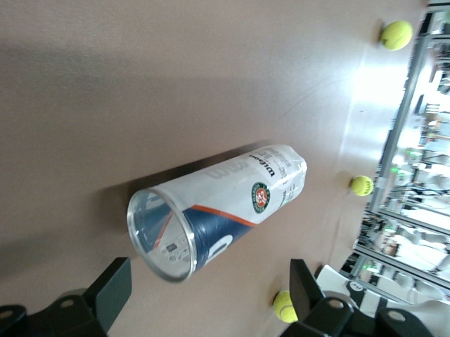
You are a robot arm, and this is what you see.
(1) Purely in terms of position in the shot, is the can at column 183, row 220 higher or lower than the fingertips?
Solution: higher
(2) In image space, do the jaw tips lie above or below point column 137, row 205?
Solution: below
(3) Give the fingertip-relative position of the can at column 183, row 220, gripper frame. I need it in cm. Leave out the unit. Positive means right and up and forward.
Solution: [-2.0, 2.5, 2.9]
